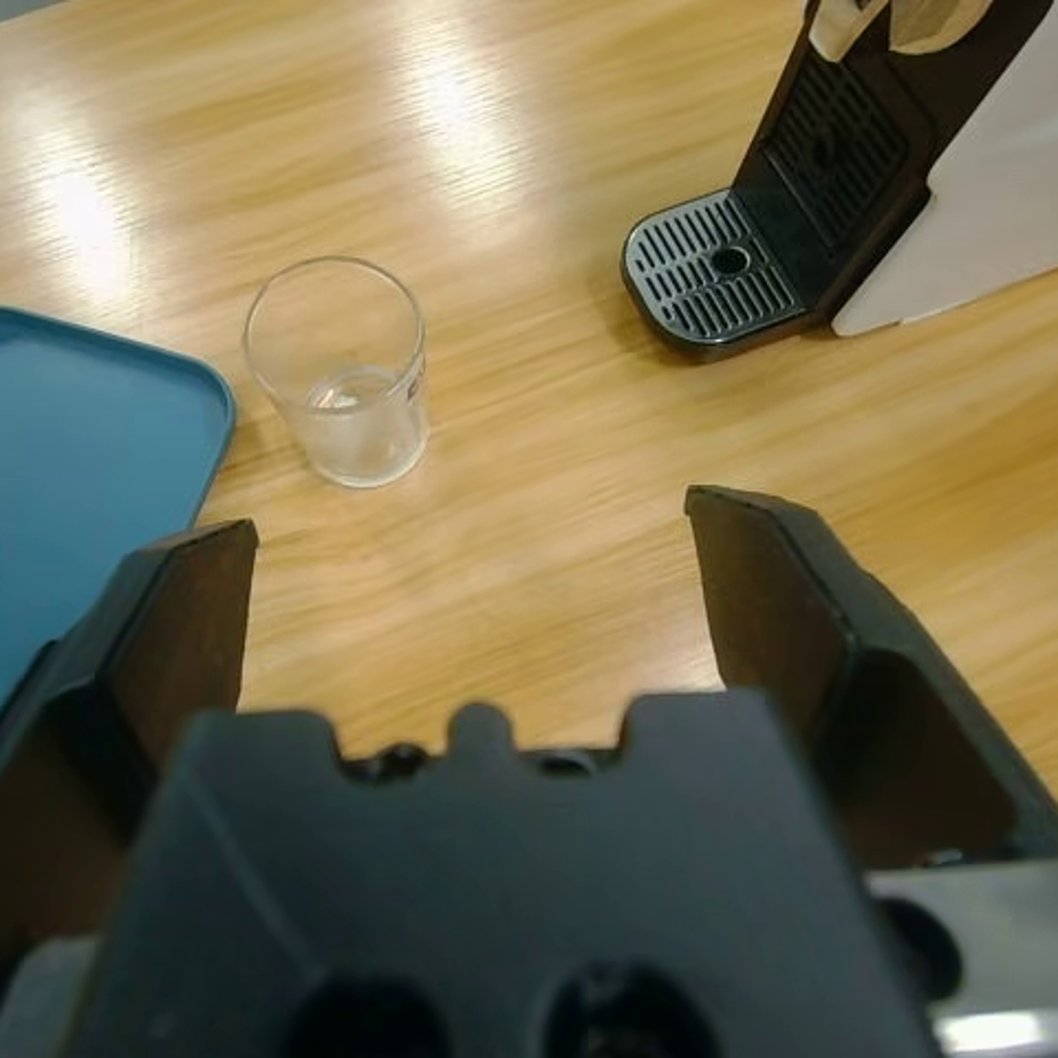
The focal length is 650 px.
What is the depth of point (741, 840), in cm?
4.8
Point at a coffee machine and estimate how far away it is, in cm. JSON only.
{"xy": [948, 148], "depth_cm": 23.2}
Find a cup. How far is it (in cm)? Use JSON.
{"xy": [331, 340], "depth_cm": 34.2}
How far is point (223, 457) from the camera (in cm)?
33.3
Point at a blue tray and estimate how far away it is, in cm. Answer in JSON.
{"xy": [42, 446], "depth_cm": 33.6}
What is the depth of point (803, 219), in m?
0.31
